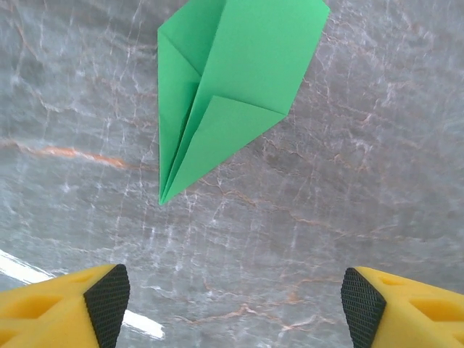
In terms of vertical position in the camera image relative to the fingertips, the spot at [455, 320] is further down.
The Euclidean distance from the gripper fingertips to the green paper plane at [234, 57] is 157 mm.
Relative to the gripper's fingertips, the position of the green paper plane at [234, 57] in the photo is higher.
